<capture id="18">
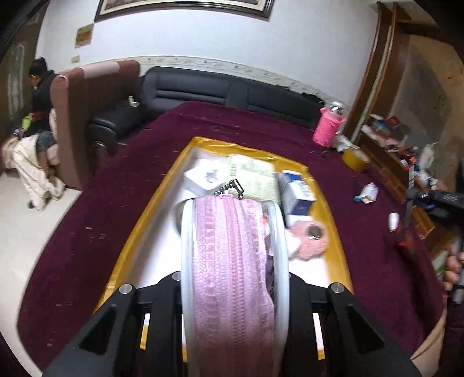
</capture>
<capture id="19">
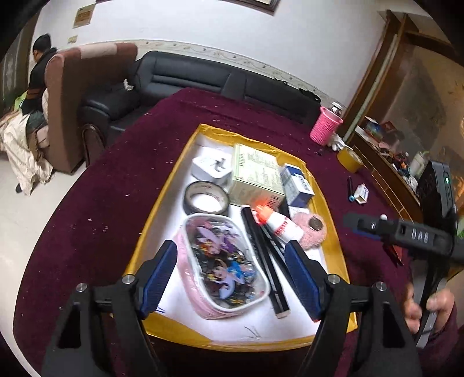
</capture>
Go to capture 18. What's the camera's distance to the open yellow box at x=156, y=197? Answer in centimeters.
18.7 cm

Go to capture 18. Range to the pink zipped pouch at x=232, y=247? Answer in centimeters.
7.1 cm

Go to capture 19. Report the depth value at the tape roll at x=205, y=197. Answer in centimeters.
23.2 cm

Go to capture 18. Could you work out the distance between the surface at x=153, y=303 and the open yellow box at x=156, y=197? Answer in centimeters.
14.3 cm

